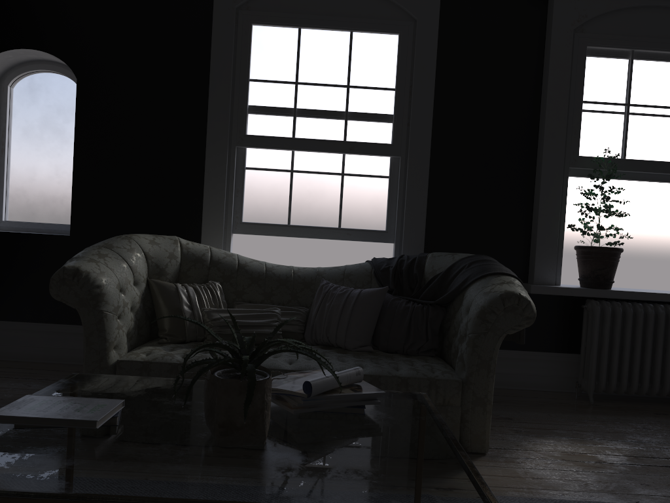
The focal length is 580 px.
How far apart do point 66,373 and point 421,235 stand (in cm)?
304

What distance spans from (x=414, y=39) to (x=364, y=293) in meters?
2.27

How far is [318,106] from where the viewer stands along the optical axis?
189 inches

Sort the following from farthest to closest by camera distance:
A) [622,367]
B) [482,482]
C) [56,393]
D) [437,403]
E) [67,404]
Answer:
[622,367] → [437,403] → [56,393] → [67,404] → [482,482]

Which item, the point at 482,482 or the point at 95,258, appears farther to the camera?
the point at 95,258

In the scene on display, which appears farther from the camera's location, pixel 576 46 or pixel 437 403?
pixel 576 46

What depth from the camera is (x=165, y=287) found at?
3.87 m

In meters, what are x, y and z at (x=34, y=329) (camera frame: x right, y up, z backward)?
(-2.54, -0.56, -4.90)

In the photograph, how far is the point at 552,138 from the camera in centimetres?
479

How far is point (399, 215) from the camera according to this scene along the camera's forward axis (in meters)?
4.82

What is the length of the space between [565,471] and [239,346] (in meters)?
2.27

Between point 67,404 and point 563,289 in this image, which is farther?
point 563,289

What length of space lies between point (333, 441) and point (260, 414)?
25 centimetres

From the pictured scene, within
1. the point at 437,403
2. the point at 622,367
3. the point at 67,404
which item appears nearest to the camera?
the point at 67,404

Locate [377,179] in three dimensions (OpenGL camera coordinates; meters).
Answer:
(0.36, 0.71, -4.89)

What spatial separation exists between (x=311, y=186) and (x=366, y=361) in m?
1.90

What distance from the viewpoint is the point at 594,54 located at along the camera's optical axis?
4.83 m

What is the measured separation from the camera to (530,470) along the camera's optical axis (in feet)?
10.2

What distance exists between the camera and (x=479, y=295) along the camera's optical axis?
3.45m

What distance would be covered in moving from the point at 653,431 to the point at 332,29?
386 cm

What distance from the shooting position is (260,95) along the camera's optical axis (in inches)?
189

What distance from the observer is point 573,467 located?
3194mm

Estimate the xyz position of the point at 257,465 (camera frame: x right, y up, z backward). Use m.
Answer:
(-0.20, -0.53, -1.52)
